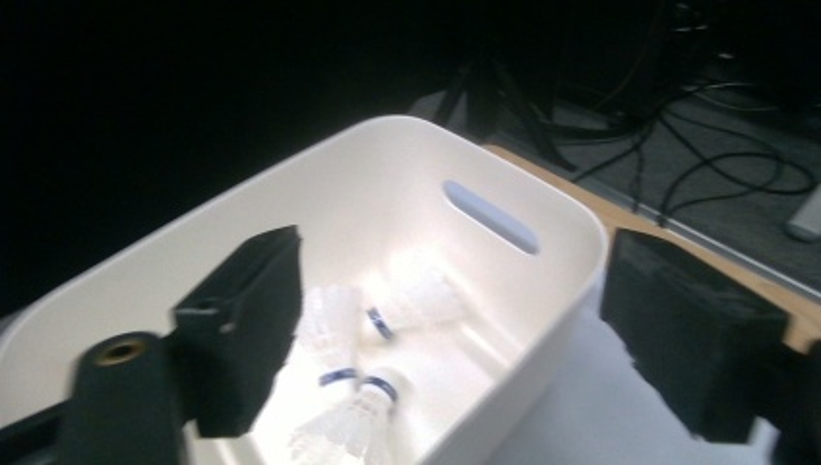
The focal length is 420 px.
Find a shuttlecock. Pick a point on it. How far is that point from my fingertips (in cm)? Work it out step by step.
Where the fingertips would meet: pixel (443, 256), depth ≈ 11.2 cm
Shuttlecock: pixel (332, 305), depth ≈ 30.5 cm
Forward = object depth - fingertip depth = 30.5 - 11.2 = 19.3 cm
Right of the fingertips ≈ -6.5 cm
Down from the fingertips ≈ 4.7 cm
Total distance = √(forward² + right² + down²) = √(19.3² + (-6.5)² + 4.7²) = 20.9 cm
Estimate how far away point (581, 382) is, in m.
0.300
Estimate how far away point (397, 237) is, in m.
0.354
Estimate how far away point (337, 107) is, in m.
1.294
